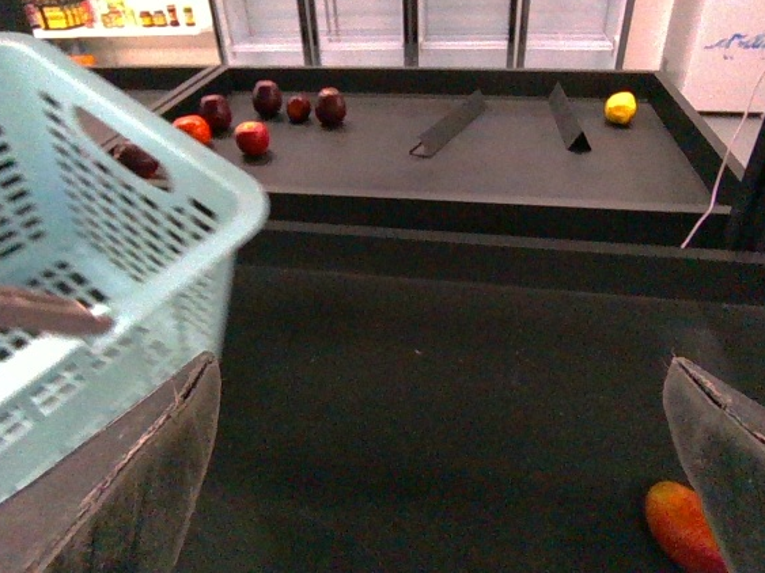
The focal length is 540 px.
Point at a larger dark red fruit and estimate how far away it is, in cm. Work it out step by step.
Location: (265, 97)
Opposite edges: (267, 80), (267, 117)
Span in pixels = 117 - 80 = 37 px
Physical span ≈ 9.1 cm
Depth = focal length · physical span / span in pixels = 540 · 9.1 / 37 = 132.8 cm
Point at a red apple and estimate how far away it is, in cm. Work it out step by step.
Location: (250, 135)
Opposite edges: (251, 121), (251, 155)
Span in pixels = 155 - 121 = 34 px
Physical span ≈ 7.6 cm
Depth = focal length · physical span / span in pixels = 540 · 7.6 / 34 = 120.7 cm
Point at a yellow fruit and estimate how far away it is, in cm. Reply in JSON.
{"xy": [621, 107], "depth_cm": 124.4}
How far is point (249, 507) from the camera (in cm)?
52.0
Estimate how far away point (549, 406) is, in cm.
61.1
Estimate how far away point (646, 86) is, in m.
1.371
